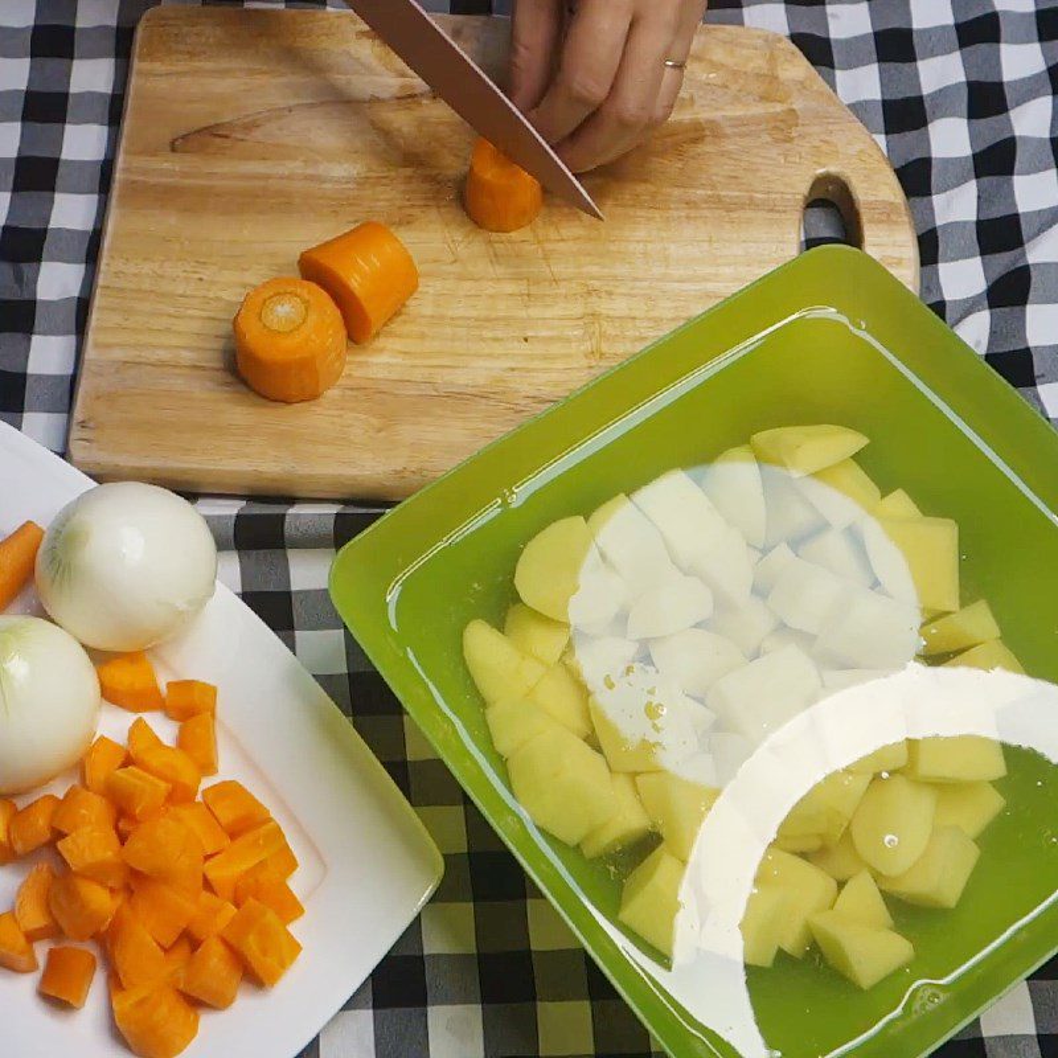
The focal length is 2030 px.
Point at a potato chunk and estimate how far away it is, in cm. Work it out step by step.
Position in the image: (653, 898)
Edge pixels: (650, 943), (659, 845)
Apparent size = sqrt((659 - 650)**2 + (943 - 845)**2) = 98 px
Real size ~ 4.0 cm
Distance = focal length * real size / apparent size = 2030 * 4.0 / 98 = 82.9 cm
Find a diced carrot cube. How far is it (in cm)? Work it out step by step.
Position in the image: (134, 950)
Edge pixels: (118, 909), (148, 983)
Apparent size = sqrt((148 - 118)**2 + (983 - 909)**2) = 80 px
Real size ~ 3.4 cm
Distance = focal length * real size / apparent size = 2030 * 3.4 / 80 = 86.3 cm
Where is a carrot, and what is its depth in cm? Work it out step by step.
Position in the image: (288, 340)
Edge pixels: (278, 279), (300, 400)
Apparent size = sqrt((300 - 278)**2 + (400 - 279)**2) = 123 px
Real size ~ 5.7 cm
Distance = focal length * real size / apparent size = 2030 * 5.7 / 123 = 94.1 cm
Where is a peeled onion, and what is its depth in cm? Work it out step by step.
Position in the image: (126, 566)
Edge pixels: (37, 593), (212, 538)
Apparent size = sqrt((212 - 37)**2 + (593 - 538)**2) = 183 px
Real size ~ 8.0 cm
Distance = focal length * real size / apparent size = 2030 * 8.0 / 183 = 88.7 cm
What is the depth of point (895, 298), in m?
0.909
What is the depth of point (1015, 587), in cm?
87.2
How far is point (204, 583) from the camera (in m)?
0.898
